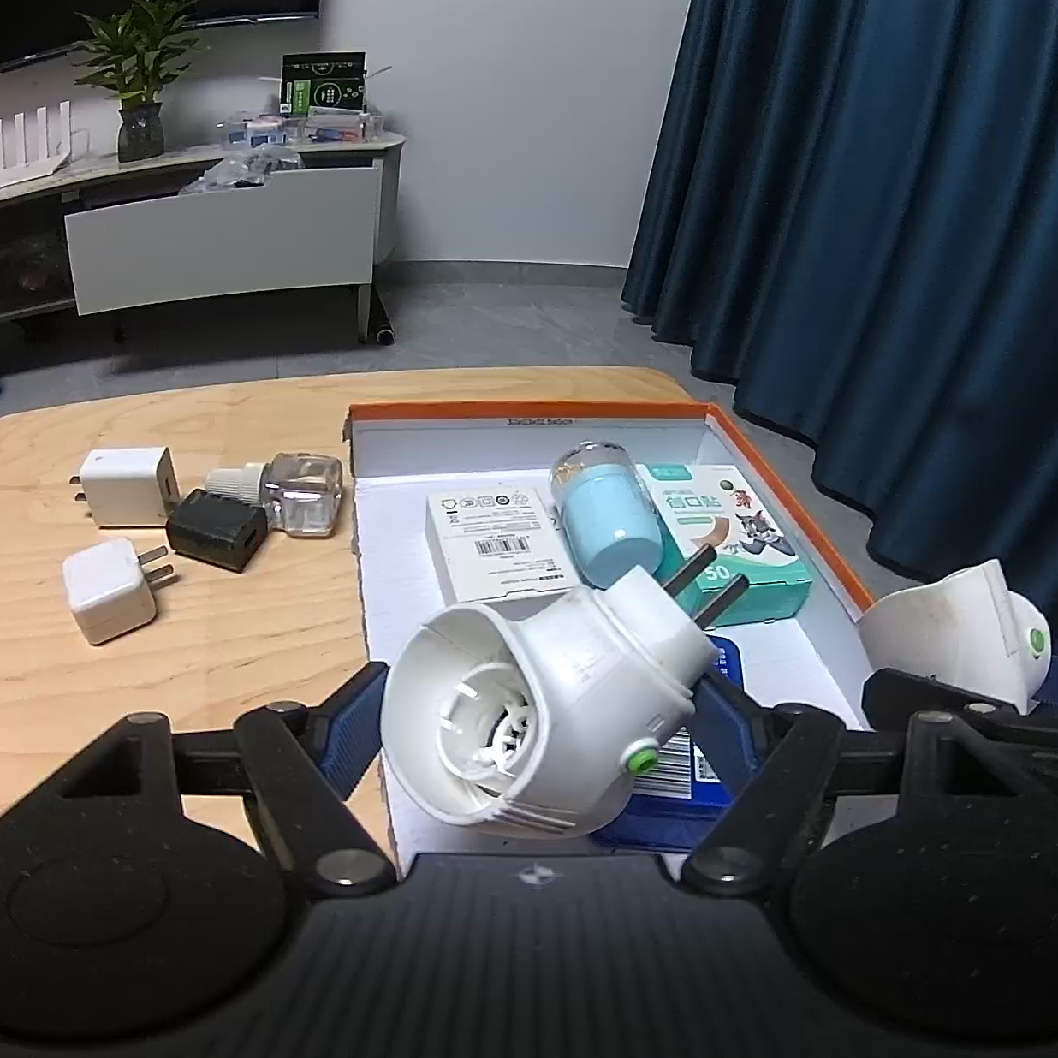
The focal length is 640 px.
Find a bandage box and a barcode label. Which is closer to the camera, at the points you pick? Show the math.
Bandage box: pixel (713, 507), depth: about 29.9 cm
Barcode label: pixel (494, 545), depth: about 25.8 cm
Depths: 25.8 < 29.9
Answer: barcode label
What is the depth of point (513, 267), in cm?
137.6
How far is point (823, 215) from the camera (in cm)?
86.3
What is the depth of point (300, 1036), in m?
0.035
